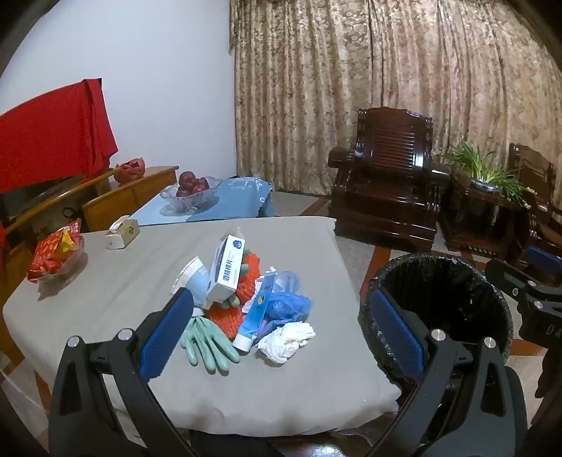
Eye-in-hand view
> From the camera, how far is the blue plastic bag seen at (288, 304) (cm)? Number only.
32.9
> Is the white-and-blue box seen at (226, 269) less than 43cm from the camera? True or false?
True
> Which sits closer to the camera, the white cup seen at (191, 277) or the fruit bowl seen at (189, 193), in this frame?
white cup
> What's the difference between how far the tissue box seen at (123, 231) is and how far the crumpled white tissue seen at (286, 341) is from the camera (cm)? Number only.
28.6
> What's the distance from my viewpoint to the point at (150, 131) (cm)? Number only.
150.8
